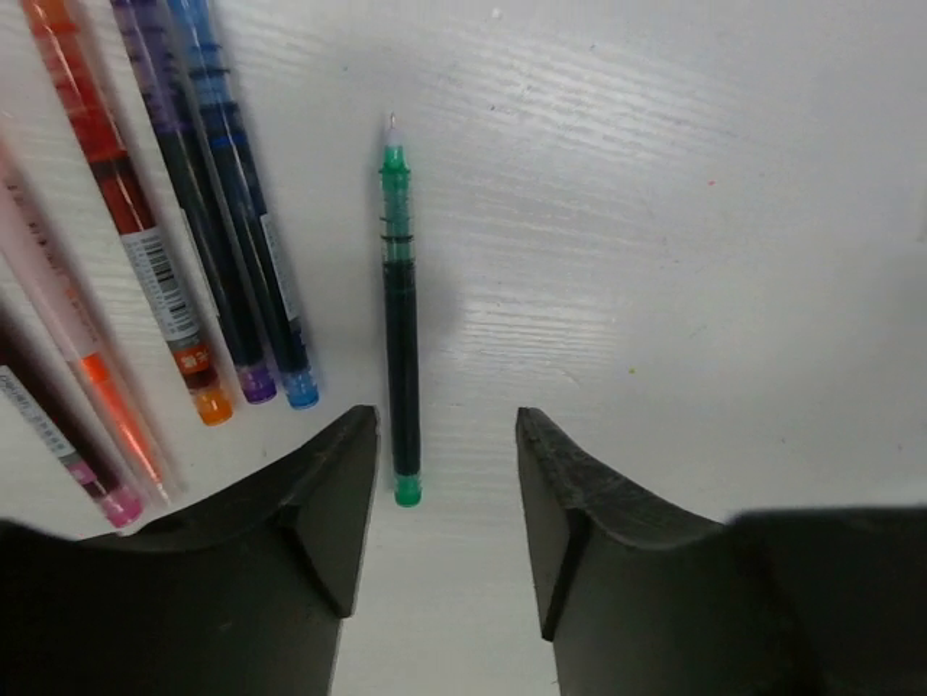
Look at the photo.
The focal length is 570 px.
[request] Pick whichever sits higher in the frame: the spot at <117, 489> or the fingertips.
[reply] The fingertips.
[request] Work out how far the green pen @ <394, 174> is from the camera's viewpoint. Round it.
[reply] Approx. 0.15 m.
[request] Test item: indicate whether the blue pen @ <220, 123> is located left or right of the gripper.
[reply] Left.
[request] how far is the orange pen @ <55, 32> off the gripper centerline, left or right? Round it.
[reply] Left by 0.08 m.
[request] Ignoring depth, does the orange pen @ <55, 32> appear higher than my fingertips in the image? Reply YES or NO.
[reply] YES.
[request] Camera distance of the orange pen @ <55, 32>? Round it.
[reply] Approx. 0.12 m.
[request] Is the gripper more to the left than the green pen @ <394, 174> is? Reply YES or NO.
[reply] NO.
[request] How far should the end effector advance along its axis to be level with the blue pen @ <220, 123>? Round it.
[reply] Approx. 0.05 m.
